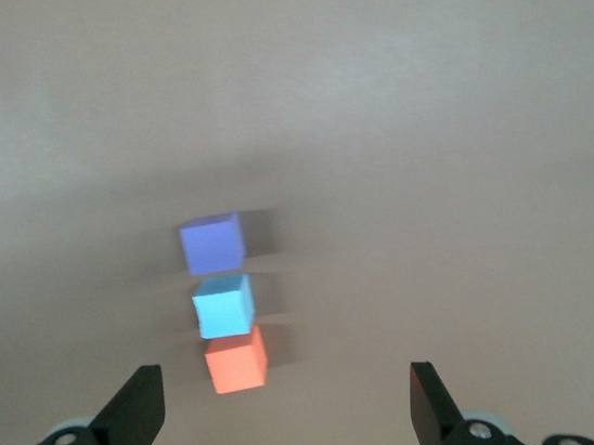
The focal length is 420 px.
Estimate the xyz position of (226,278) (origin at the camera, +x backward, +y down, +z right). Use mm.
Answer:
(-573, 76, -95)

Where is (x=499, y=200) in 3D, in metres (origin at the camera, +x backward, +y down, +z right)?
(-0.549, -0.029, 0.272)

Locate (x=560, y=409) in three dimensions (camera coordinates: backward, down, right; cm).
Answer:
(-62.6, 28.9, 40.6)

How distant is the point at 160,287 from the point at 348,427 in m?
0.350

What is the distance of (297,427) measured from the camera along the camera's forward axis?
63.7 centimetres

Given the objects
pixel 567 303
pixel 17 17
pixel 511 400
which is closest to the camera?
pixel 17 17

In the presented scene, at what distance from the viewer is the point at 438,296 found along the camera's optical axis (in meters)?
0.583

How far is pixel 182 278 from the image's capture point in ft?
1.913

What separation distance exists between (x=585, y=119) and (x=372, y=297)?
1.197 feet

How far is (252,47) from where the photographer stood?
0.508 meters

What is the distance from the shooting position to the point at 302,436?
0.641 m

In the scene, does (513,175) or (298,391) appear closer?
(513,175)

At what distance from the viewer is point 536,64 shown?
50.7 cm

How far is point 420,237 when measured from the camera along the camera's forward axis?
0.563 meters

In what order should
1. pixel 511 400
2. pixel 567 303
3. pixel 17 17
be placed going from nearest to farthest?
pixel 17 17 → pixel 567 303 → pixel 511 400

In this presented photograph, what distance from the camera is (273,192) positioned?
552mm

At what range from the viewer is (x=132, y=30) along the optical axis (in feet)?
1.661

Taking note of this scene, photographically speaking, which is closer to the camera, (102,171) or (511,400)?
(102,171)

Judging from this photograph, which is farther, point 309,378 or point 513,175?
point 309,378

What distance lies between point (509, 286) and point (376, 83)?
1.108ft

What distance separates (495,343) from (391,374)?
0.520ft

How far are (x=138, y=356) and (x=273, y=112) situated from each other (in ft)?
1.298

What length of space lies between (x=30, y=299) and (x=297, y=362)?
38.1 centimetres
